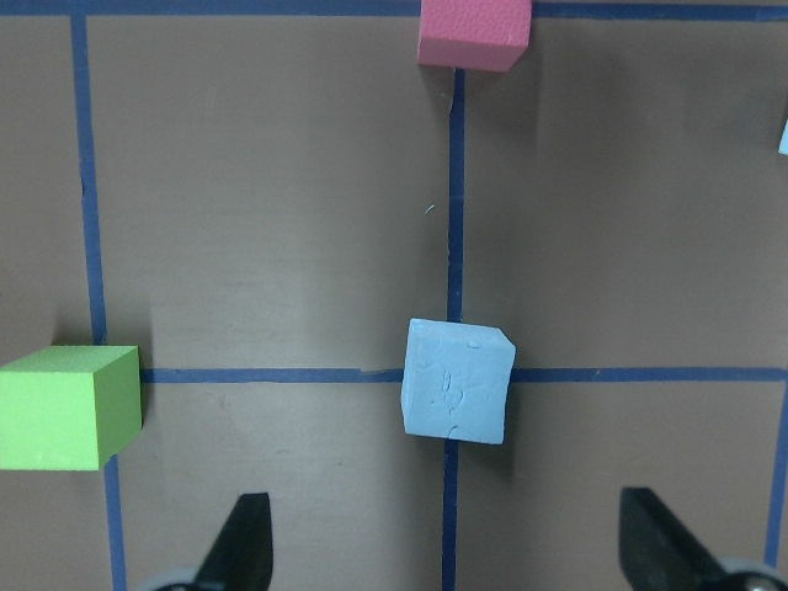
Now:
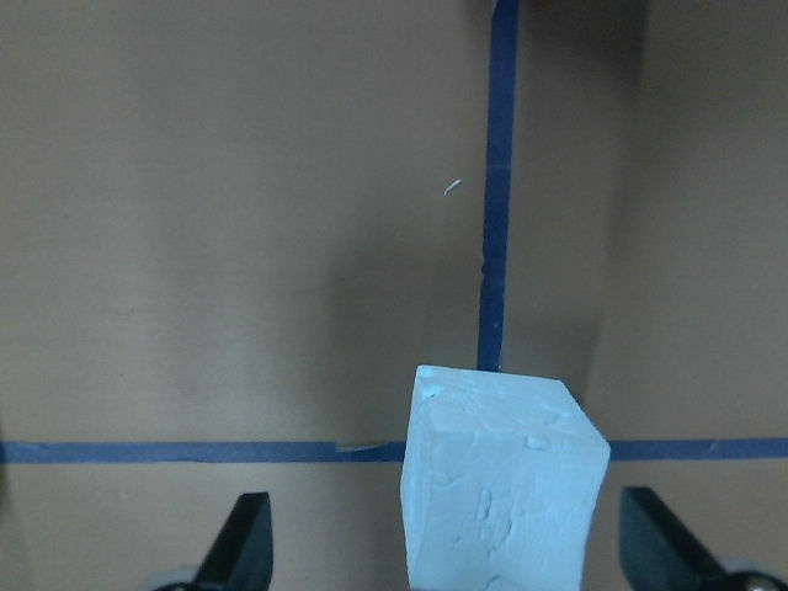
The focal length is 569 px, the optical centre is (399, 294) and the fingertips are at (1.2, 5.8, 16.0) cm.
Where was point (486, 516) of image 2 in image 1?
[448, 388]
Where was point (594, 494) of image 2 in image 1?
[507, 375]
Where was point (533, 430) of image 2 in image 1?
[473, 338]
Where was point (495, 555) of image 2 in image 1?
[454, 413]
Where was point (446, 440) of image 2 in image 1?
[424, 341]
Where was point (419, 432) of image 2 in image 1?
[410, 344]
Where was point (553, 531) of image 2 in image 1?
[486, 398]
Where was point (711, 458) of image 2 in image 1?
[598, 380]
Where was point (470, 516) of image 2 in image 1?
[439, 388]
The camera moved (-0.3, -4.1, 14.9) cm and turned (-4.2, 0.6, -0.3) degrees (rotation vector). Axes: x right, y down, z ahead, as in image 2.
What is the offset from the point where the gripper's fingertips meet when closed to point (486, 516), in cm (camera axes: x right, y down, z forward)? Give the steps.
Match in image 1: (448, 388)
Lens distortion: small
Without the rotation = (448, 388) rotated by (4.2, -0.6, 0.3) degrees = (441, 346)
Disparity in y = 346 - 516 = -170 px
Pixels from centre = 346 - 294 = 52 px
Depth = (focal length · move down - pixels from centre · move ahead) / disparity = (569 · (-4.1) - 52 · 14.9) / (-170) = (-2332.9 - 774.8) / (-170) = -3107.7 / (-170) = 18.3 cm
Right of the camera = (x - centre x) · depth / focal length = (486 - 399) · 18.3 / 569 = 2.8 cm
Down from the camera = (y - centre y) · depth / focal length = (516 - 294) · 18.3 / 569 = 7.1 cm
Offset = (right, down, depth) - fingertips = (2.8, 7.1, 18.3) - (1.2, 5.8, 16.0) = (1.6, 1.3, 2.3) cm
Between the fingers? no
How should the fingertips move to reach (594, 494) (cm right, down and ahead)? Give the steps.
Match in image 1: (507, 375)
Lens distortion: small
Without the rotation = (507, 375) rotated by (4.2, -0.6, 0.3) degrees = (500, 333)
Disparity in y = 333 - 494 = -161 px
Pixels from centre = 333 - 294 = 39 px
Depth = (focal length · move down - pixels from centre · move ahead) / disparity = (569 · (-4.1) - 39 · 14.9) / (-161) = (-2332.9 - 581.1) / (-161) = -2914 / (-161) = 18.1 cm
Right of the camera = (x - centre x) · depth / focal length = (594 - 399) · 18.1 / 569 = 6.2 cm
Down from the camera = (y - centre y) · depth / focal length = (494 - 294) · 18.1 / 569 = 6.4 cm
Offset = (right, down, depth) - fingertips = (6.2, 6.4, 18.1) - (1.2, 5.8, 16.0) = (5.0, 0.6, 2.1) cm
Between the fingers? no
